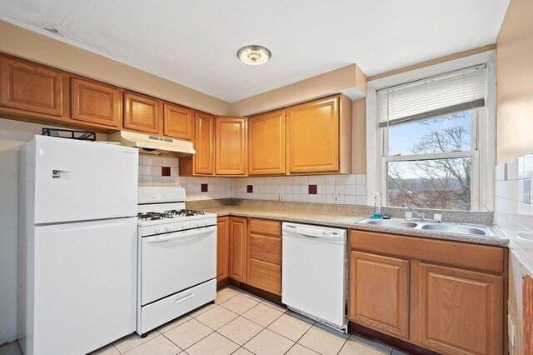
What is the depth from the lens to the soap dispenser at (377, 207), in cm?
233.0
